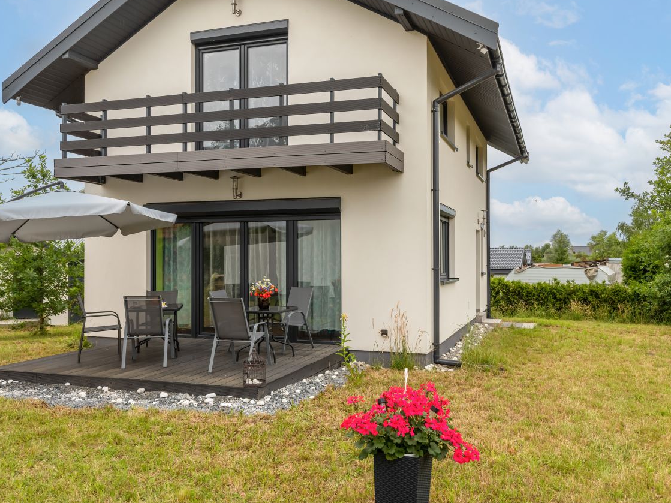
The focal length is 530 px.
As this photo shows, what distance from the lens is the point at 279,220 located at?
8825 millimetres

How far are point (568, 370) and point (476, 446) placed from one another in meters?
4.02

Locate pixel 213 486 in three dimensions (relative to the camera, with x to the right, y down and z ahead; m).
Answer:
(-0.87, 1.68, 3.82)

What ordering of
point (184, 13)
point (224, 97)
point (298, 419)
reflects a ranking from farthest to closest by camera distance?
point (184, 13) > point (224, 97) > point (298, 419)

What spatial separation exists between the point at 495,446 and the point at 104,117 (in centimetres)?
779

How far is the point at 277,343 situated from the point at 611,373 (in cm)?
509

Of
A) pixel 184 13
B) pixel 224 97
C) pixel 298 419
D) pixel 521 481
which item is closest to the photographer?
pixel 521 481

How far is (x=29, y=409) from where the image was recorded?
5.74 meters

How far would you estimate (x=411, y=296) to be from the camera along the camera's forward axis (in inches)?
314

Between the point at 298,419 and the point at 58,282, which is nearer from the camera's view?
the point at 298,419

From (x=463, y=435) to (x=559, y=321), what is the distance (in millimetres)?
10539

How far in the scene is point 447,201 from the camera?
380 inches

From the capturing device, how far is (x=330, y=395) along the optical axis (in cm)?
614

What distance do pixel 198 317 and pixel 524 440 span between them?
20.3 feet

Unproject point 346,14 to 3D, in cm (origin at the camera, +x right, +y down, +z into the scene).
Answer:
(18, -373, 834)

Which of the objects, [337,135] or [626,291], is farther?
[626,291]

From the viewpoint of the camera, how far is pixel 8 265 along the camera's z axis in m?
12.3

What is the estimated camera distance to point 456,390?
6554 mm

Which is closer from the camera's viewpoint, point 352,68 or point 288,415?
point 288,415

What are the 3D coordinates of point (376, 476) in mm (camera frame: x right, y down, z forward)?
(239, 1295, 3051)

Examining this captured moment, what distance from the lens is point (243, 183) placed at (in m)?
8.90

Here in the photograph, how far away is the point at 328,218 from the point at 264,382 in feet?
11.0

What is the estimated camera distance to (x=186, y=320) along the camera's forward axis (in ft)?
31.1
